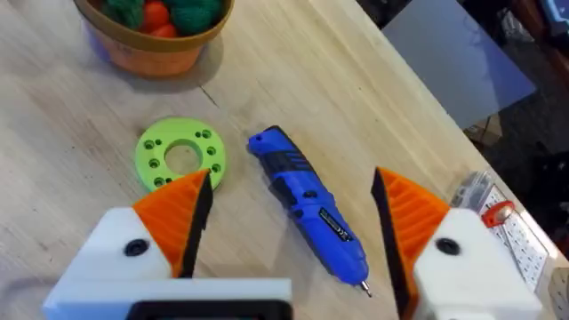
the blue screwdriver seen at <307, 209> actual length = 20.3 cm
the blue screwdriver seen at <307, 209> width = 5.2 cm
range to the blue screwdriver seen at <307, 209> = 35.4 cm
